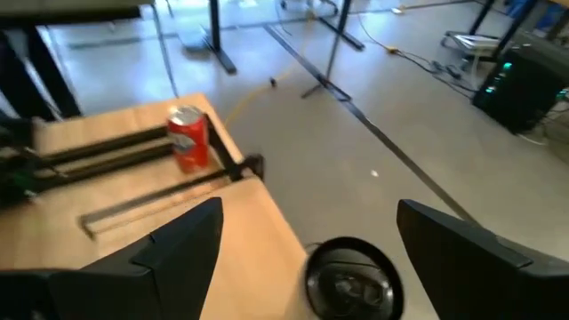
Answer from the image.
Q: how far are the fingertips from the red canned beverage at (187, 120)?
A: roughly 16.7 in
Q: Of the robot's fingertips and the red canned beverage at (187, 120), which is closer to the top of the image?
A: the red canned beverage at (187, 120)
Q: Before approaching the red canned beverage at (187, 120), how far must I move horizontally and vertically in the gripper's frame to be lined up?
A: left: 7.3 in / down: 2.1 in
